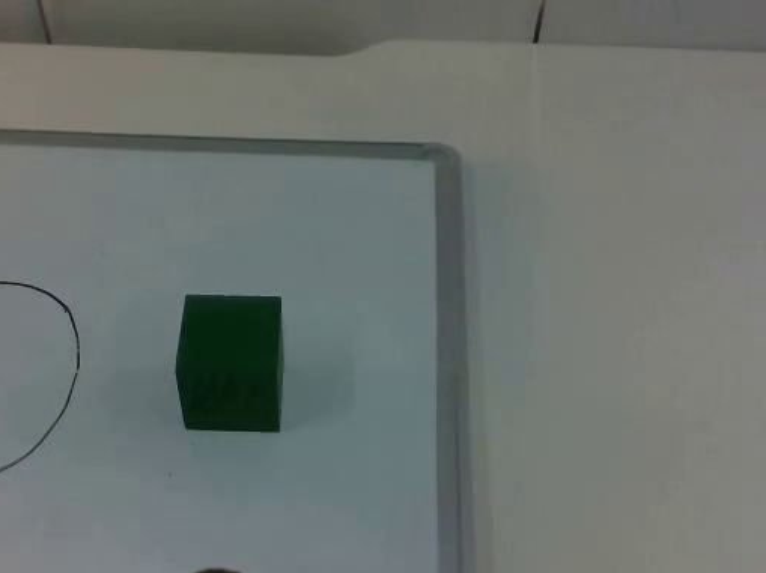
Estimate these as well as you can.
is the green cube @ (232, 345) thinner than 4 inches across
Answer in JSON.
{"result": true}
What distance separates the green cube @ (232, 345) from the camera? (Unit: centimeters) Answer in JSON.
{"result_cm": 43.6}
